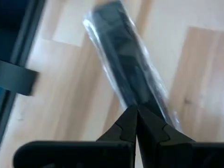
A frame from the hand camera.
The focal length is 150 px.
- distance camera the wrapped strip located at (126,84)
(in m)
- 0.121 m
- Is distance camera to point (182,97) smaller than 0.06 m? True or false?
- false
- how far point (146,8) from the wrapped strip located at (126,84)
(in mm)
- 67 mm
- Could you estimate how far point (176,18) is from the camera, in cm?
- 11.9 cm
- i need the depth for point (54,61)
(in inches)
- 5.9 in
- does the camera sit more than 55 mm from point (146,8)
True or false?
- true
